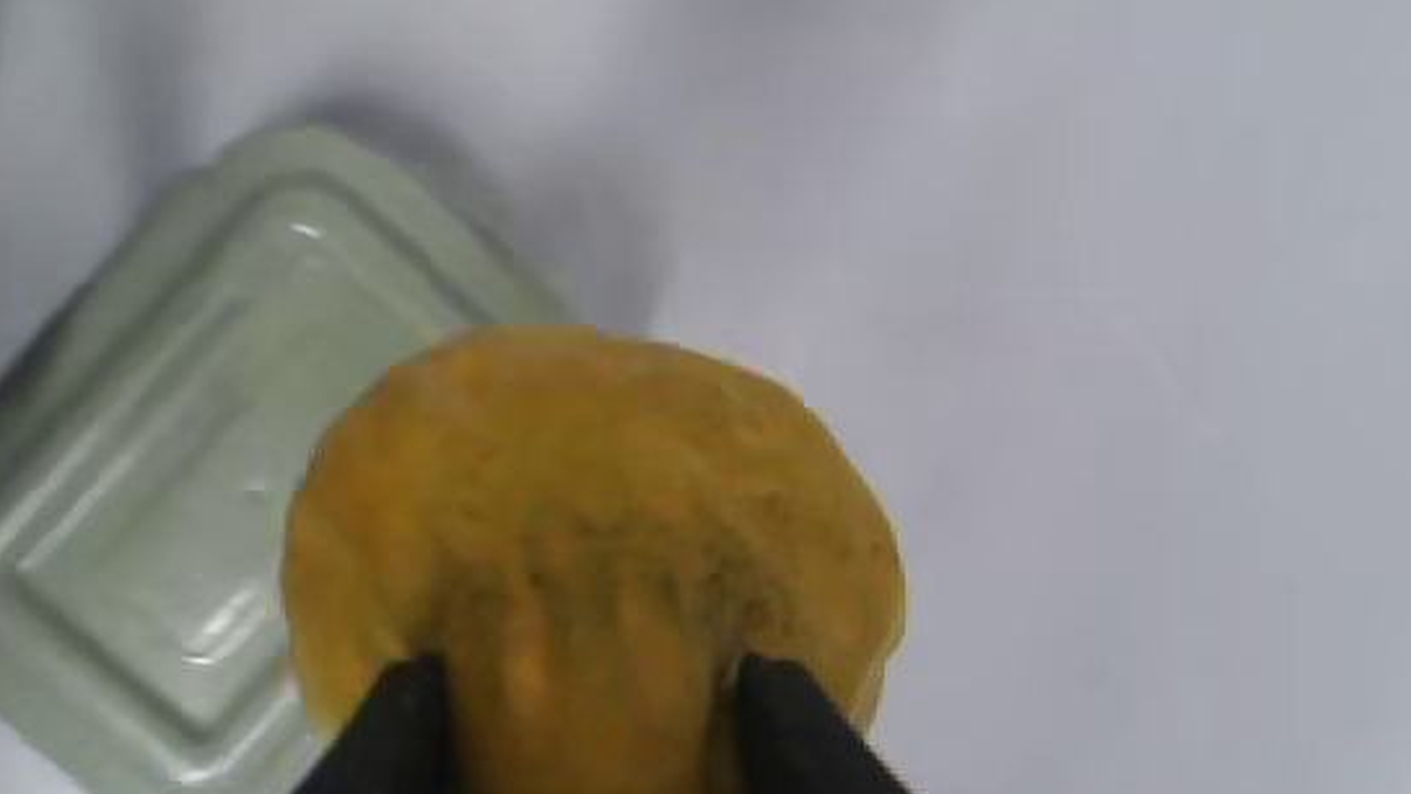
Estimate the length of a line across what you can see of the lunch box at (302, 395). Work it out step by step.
Real size ≈ 14.2 cm
Edge pixels: (19, 732), (457, 212)
Size in the image = √((457 - 19)² + (732 - 212)²) = 680 px
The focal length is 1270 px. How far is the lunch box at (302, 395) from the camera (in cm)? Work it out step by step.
Distance = focal length × real size / size in the image = 1270 × 14.2 / 680 = 26.5 cm
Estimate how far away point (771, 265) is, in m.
0.327
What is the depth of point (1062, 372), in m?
0.336
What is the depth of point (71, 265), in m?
0.313
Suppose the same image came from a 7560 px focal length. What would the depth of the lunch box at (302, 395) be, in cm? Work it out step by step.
Distance = focal length × real size / size in the image = 7560 × 14.2 / 680 = 157.9 cm
